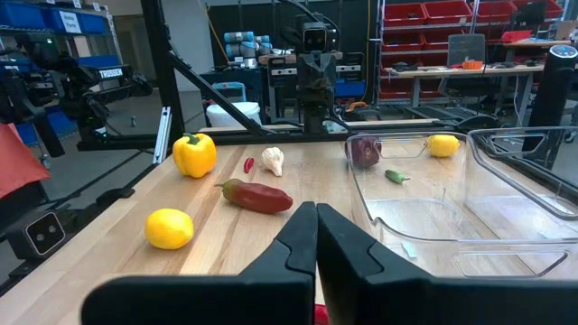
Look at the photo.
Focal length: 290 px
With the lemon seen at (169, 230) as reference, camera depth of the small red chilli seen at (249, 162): farther.
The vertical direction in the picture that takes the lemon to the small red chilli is up.
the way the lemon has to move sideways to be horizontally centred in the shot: right.
